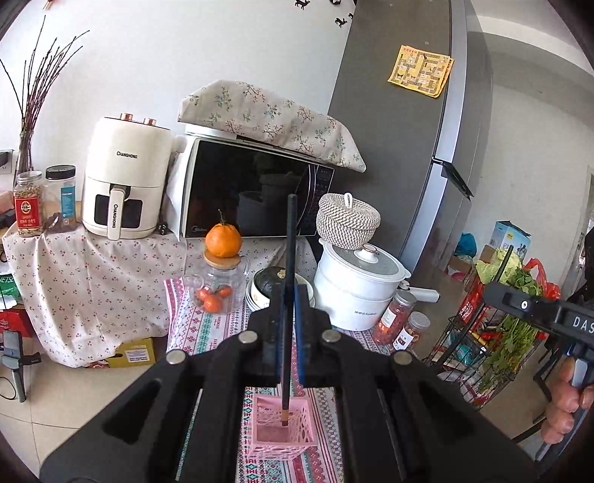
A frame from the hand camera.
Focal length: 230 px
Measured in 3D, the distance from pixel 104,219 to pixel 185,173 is 9.2 in.
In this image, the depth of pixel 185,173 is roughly 18.3 in.
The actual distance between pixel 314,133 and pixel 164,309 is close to 26.3 in.
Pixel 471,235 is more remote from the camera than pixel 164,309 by 60.3 in.
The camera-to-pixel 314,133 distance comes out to 23.1 in.
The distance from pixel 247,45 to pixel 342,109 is 18.9 in.
